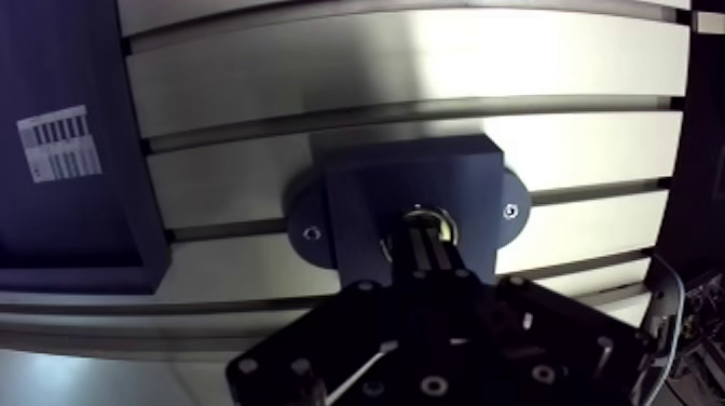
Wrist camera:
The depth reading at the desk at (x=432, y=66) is 0.168 m.
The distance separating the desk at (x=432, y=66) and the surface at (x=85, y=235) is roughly 0.197 m.
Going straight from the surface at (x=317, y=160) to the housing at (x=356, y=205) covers 0.032 m.
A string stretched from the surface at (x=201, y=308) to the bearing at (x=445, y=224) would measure 0.153 m.
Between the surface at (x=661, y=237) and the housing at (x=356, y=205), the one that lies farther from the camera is the surface at (x=661, y=237).
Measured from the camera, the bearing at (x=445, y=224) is 0.173 m away.
